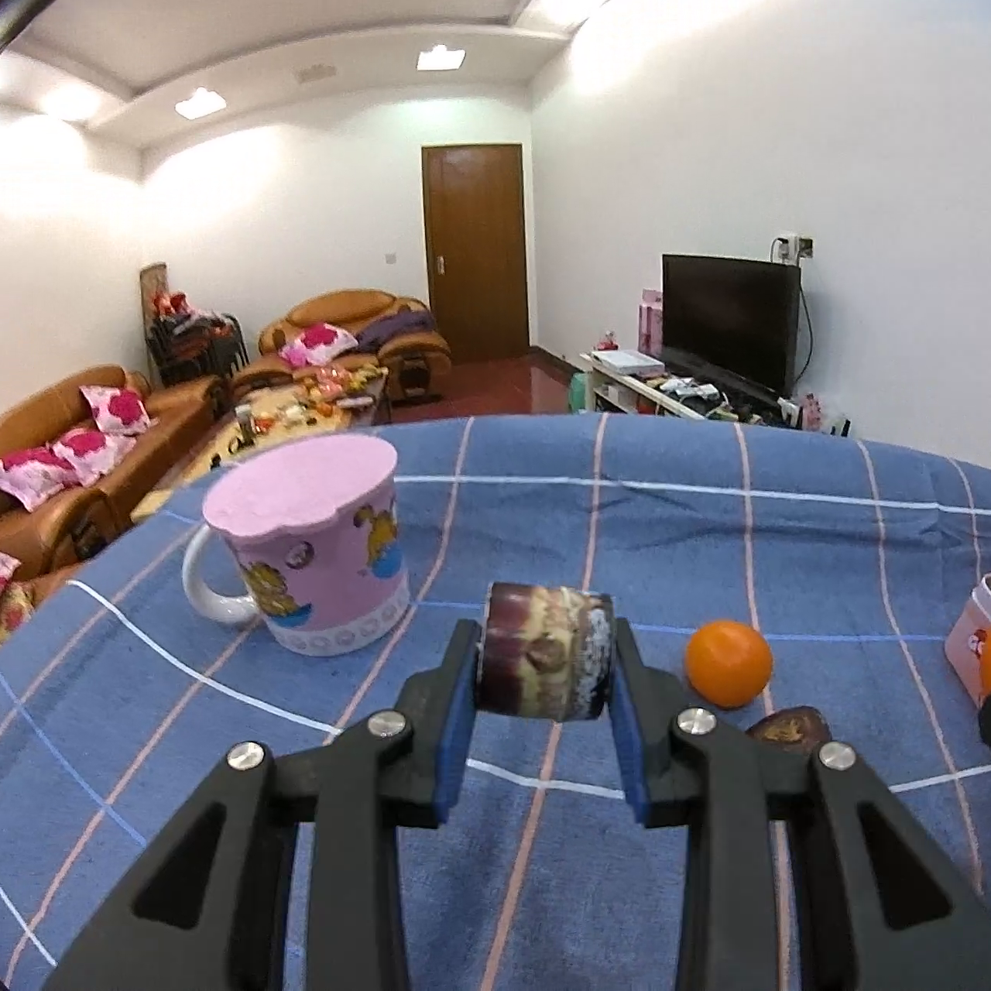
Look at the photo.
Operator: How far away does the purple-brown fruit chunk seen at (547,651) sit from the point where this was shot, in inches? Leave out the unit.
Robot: 3.9
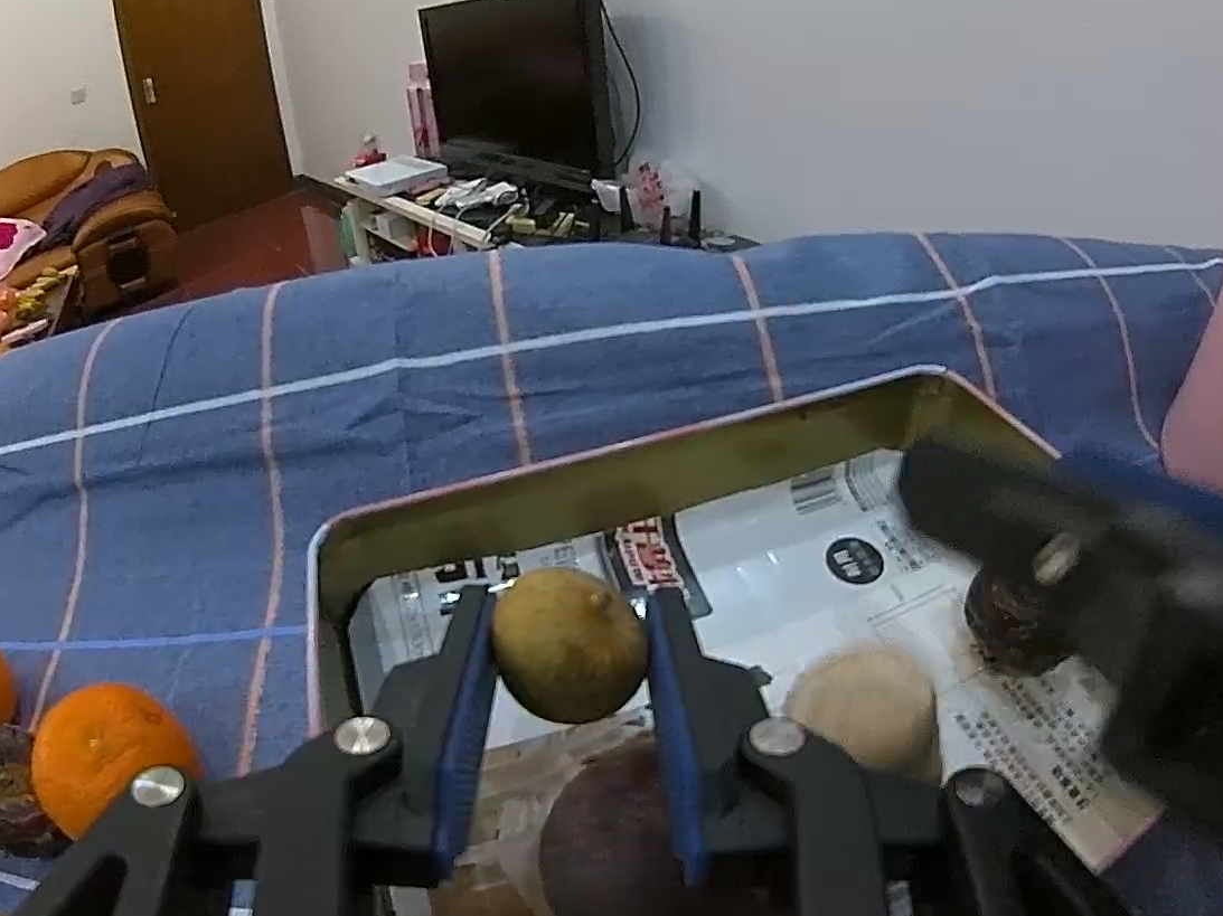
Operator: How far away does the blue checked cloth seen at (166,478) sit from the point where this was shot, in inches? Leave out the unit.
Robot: 8.9
